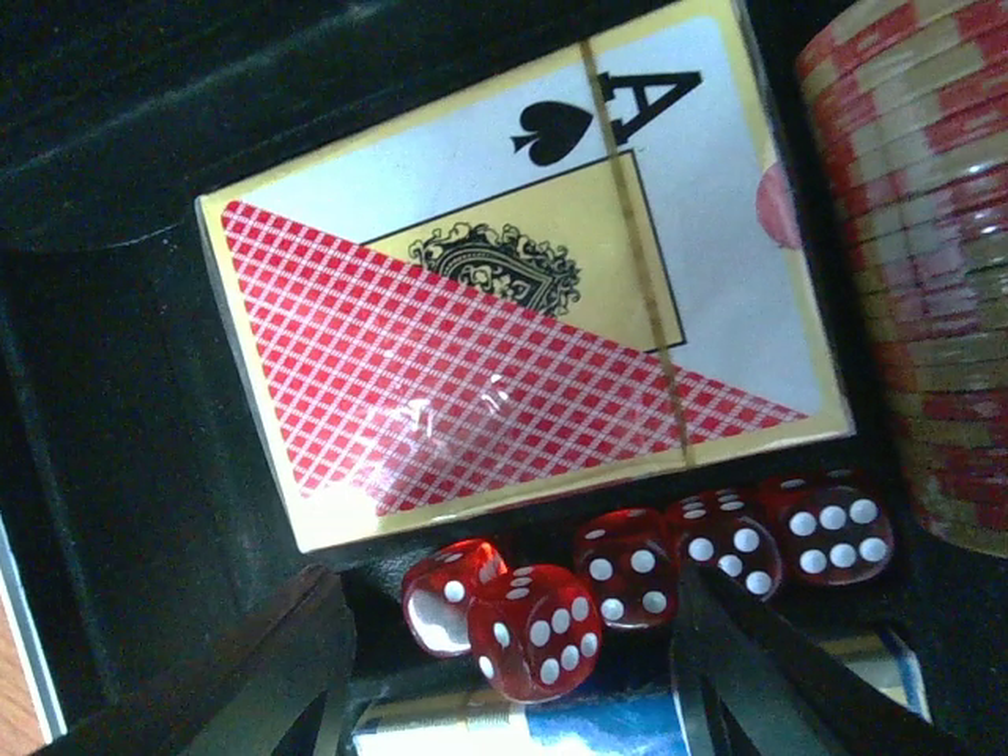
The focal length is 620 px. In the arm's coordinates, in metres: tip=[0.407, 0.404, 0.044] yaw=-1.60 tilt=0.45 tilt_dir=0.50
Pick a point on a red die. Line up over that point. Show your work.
Red die: pixel (533, 618)
Spot straight below the gripper: (512, 594)
Gap right in the picture ≈ 0.003 m
Gap up in the picture ≈ -0.002 m
Picture right, in the arm's axes = (cos(yaw), sin(yaw)) = (cos(-1.60), sin(-1.60)) = (-0.029, -1.000)
Picture up, in the arm's axes = (-sin(yaw), cos(yaw)) = (1.000, -0.029)
Move = gap right · picture right + gap up · picture up = 0.003 · (-0.029, -1.000) + (-0.002) · (1.000, -0.029) = (-0.002, -0.003) m
Target = tip + move = (0.407, 0.404) + (-0.002, -0.003) = (0.405, 0.401) m
Length of the move = √((-0.002)² + (-0.003)²) = 0.004 m
Lined up before moving (within 0.02 m)? 0.004 < 0.02, so yes
